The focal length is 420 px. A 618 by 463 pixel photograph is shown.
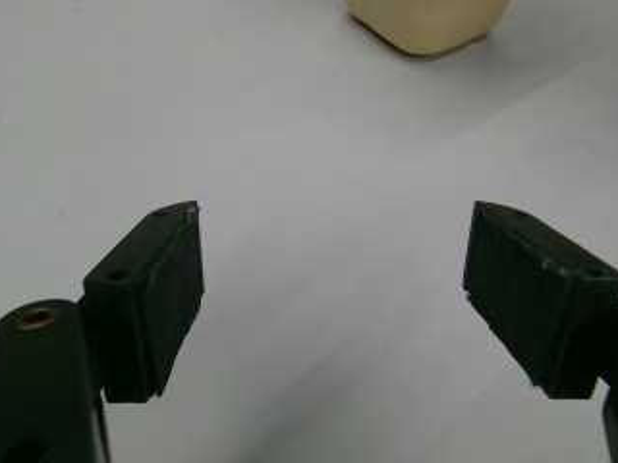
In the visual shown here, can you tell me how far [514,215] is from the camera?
0.095 meters

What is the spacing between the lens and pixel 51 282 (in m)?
0.158

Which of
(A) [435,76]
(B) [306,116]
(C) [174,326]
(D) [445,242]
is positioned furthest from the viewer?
(A) [435,76]

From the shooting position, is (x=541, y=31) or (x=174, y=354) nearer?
(x=174, y=354)

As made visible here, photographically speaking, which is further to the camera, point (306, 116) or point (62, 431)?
point (306, 116)

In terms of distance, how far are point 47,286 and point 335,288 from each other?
0.109m

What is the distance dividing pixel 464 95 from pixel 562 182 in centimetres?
7.4

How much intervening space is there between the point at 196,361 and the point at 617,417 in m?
0.119

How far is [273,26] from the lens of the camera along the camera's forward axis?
0.272m

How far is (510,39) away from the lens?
283 mm

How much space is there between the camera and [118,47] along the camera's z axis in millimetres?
249

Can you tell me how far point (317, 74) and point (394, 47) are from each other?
0.061 metres

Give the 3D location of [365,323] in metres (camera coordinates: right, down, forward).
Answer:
(0.021, 0.034, 0.156)

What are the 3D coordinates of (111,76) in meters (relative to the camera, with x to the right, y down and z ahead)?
(-0.110, -0.087, 0.232)

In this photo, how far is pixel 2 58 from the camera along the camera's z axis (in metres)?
0.236

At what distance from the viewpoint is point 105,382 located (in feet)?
0.246

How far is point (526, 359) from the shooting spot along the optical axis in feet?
0.274

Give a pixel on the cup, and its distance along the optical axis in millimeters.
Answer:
[425,26], 236 millimeters
